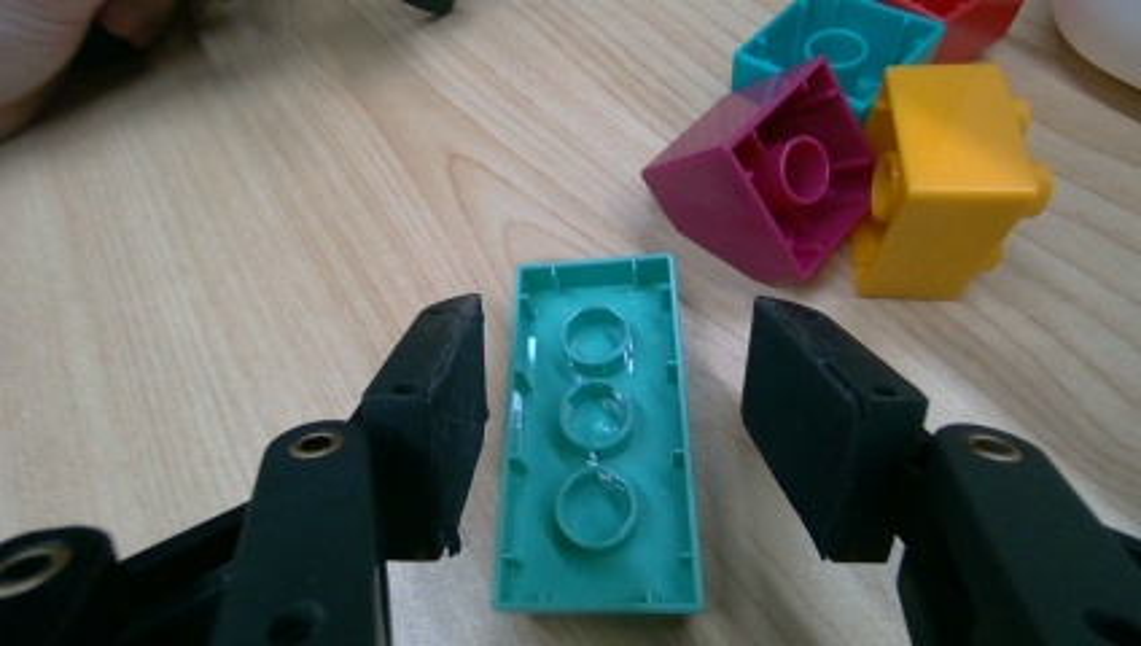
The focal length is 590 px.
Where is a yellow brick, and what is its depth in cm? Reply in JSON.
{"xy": [948, 184], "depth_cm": 9.2}
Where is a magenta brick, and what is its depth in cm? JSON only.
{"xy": [773, 184], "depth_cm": 11.2}
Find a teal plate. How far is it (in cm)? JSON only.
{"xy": [598, 437], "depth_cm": 10.6}
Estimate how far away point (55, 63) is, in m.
0.18
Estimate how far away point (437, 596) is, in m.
0.10
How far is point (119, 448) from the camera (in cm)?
12.9
